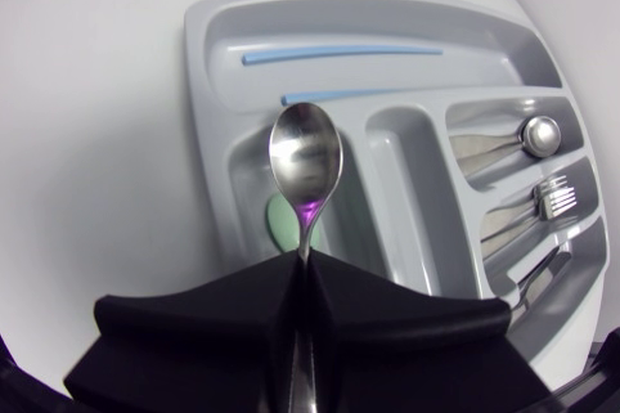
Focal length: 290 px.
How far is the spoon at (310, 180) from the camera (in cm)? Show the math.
True span ≈ 2.3 cm
Opposite edges: (279, 189), (340, 173)
Apparent span = sqrt((340 - 279)^2 + (189 - 173)^2) = 63 px
Distance = focal length * true span / apparent span = 290 * 2.3 / 63 = 10.6 cm
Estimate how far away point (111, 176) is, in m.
0.135
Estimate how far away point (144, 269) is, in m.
0.130
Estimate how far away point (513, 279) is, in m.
0.165
